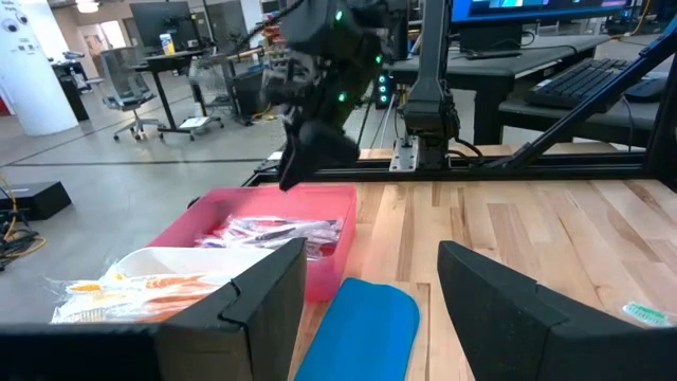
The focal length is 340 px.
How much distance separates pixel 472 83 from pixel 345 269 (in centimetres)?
64.0

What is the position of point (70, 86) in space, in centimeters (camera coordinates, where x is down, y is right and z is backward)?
(-158.8, -400.7, -501.0)

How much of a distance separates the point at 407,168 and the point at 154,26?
13.019 feet

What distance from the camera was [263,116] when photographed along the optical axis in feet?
15.260

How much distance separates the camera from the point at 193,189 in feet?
9.383

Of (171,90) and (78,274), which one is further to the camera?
(171,90)

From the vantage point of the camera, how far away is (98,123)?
17.013ft

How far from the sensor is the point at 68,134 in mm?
4962

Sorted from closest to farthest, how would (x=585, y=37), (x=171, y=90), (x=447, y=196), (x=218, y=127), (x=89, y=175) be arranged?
(x=447, y=196)
(x=585, y=37)
(x=89, y=175)
(x=218, y=127)
(x=171, y=90)

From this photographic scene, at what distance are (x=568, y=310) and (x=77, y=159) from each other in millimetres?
5003

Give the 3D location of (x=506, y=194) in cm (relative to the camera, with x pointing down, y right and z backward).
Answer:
(0.1, 27.7, -57.4)

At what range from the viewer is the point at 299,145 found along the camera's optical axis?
399mm

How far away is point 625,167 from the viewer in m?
0.574

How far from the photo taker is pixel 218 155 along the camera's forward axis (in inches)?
139.45

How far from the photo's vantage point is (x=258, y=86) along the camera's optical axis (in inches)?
176.33

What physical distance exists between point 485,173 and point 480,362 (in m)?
0.593

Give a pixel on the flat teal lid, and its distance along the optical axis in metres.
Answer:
(360, 328), 0.365 metres

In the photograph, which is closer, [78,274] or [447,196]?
[447,196]
